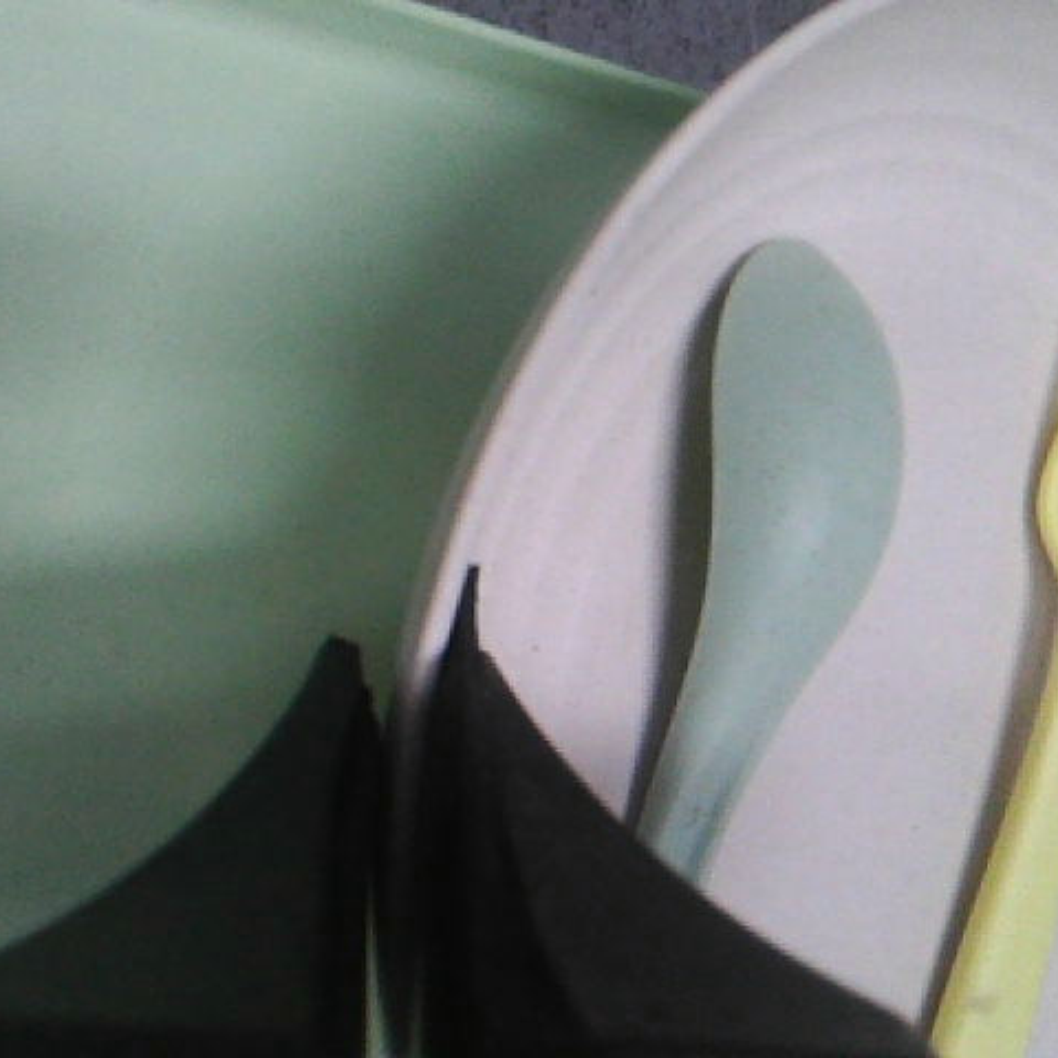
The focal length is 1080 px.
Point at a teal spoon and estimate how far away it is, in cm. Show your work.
Location: (807, 428)
Edge pixels: (748, 773), (832, 264)
Apparent size = √((832 - 748)² + (773 - 264)²) = 516 px
Actual size ≈ 8.6 cm
Depth = focal length × actual size / apparent size = 1080 × 8.6 / 516 = 18.0 cm
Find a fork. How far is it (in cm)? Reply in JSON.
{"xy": [990, 1001], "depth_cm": 20.8}
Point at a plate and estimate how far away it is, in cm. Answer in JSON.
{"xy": [935, 142], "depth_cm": 17.7}
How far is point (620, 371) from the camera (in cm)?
15.7
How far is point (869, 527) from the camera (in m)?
0.188
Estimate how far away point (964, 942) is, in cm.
21.0
